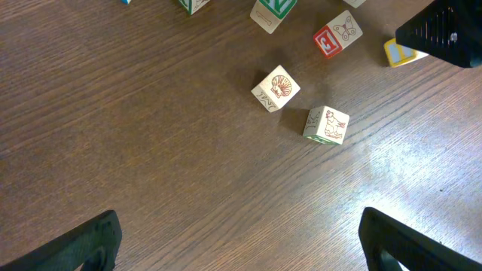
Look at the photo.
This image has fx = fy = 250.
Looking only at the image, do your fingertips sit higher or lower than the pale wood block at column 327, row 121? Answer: lower
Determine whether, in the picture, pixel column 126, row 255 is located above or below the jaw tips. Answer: below
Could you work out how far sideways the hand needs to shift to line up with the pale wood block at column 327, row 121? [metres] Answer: right 0.082m
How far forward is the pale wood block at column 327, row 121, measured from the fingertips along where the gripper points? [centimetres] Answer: 14.6cm
